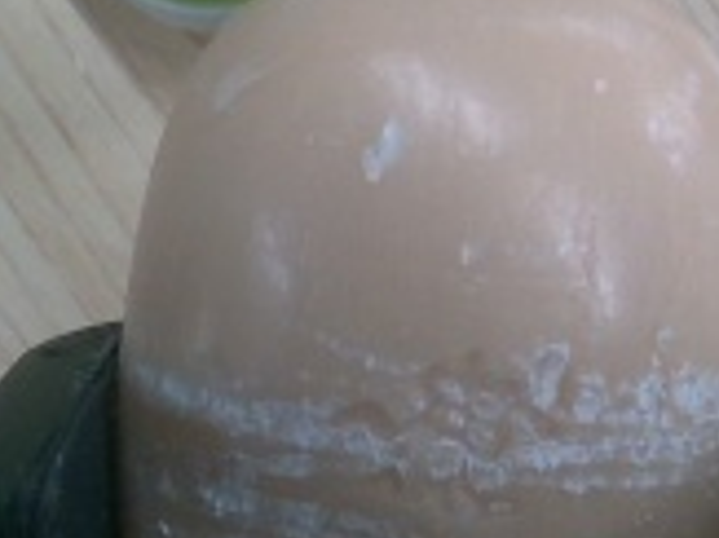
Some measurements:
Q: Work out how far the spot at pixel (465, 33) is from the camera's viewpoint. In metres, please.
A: About 0.075 metres
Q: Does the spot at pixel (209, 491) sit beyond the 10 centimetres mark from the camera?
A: No
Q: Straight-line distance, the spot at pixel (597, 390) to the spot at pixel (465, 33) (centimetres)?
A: About 2.9 centimetres
